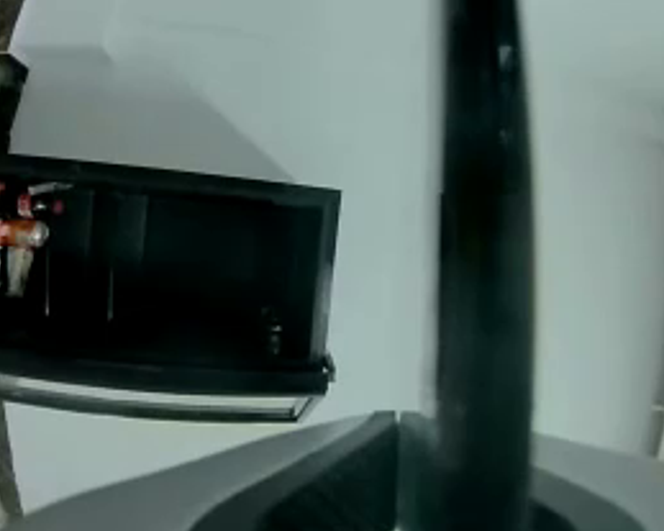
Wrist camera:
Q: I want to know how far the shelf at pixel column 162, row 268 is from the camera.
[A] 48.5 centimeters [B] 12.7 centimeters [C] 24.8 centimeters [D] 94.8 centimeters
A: D
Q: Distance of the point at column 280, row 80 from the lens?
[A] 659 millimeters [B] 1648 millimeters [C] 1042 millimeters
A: C
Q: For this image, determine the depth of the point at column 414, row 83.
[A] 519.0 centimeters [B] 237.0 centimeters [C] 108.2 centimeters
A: C
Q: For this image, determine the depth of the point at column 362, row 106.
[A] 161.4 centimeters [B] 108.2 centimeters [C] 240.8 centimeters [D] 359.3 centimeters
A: B
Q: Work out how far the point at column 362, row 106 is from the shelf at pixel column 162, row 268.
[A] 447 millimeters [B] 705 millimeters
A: B
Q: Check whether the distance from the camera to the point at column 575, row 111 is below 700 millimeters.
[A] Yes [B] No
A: B
